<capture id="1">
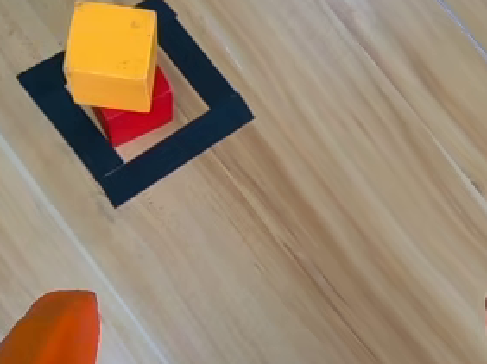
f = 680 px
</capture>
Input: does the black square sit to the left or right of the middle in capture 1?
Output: left
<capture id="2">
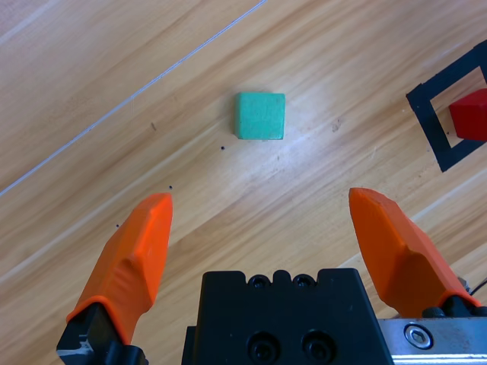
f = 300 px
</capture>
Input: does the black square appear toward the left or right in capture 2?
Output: right
